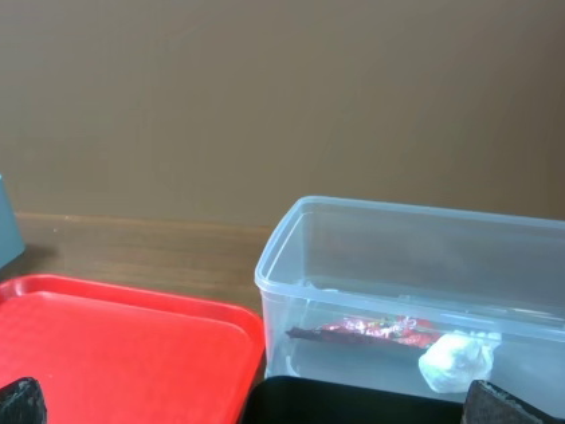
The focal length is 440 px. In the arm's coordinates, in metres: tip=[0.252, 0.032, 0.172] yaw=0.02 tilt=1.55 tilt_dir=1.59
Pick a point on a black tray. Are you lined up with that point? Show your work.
Black tray: at (303, 413)
Where the gripper would land if lowered straight down: below the image
Offset right in the image ≈ 0.035 m
Offset up in the image ≈ 0.154 m
Image right, in the arm's axes = (cos(yaw), sin(yaw)) = (cos(0.02), sin(0.02)) = (1.000, 0.020)
Image up, in the arm's axes = (-sin(yaw), cos(yaw)) = (-0.020, 1.000)
Move = offset right × image right + offset up × image up = 0.035 × (1.000, 0.020) + 0.154 × (-0.020, 1.000) = (0.032, 0.155) m
Target = tip + move = (0.252, 0.032) + (0.032, 0.155) = (0.284, 0.187) m
Length of the move = √(0.032² + 0.155²) = 0.158 m
Lined up (within 0.02 m)? 0.158 ≥ 0.02, so no
